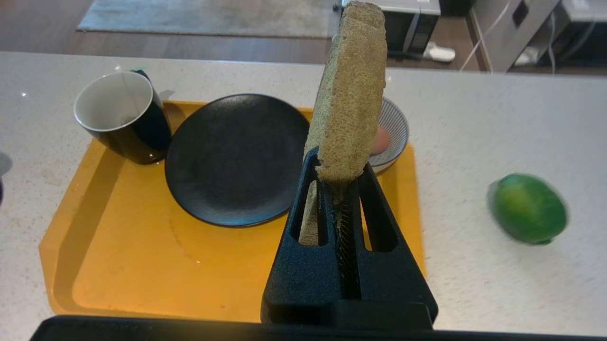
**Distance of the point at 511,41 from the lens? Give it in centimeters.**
144.6 cm

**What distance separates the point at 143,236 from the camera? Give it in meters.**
0.367 m

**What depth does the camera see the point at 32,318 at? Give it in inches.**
12.8 in

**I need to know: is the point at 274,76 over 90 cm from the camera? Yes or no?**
no

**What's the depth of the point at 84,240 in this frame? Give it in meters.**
0.357 m

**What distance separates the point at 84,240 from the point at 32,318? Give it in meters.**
0.090 m

